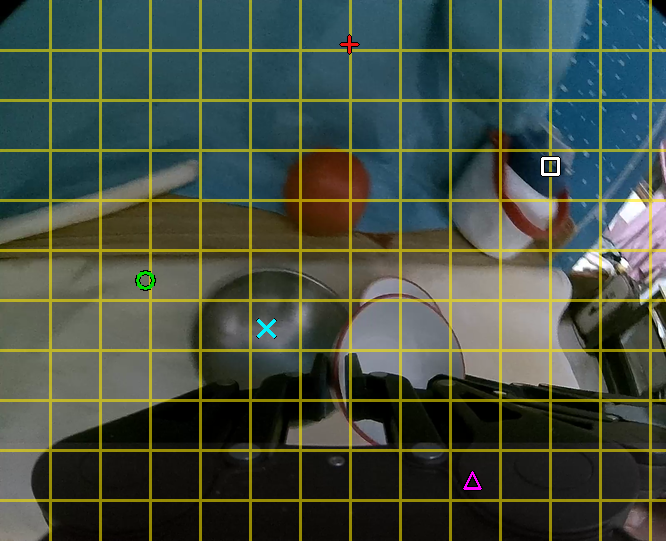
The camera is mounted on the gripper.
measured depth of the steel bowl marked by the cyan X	9.3 inches
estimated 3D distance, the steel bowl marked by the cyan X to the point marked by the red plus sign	8.5 inches
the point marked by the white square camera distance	8.7 inches
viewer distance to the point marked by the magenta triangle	1.9 inches
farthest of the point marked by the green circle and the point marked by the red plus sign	the point marked by the green circle
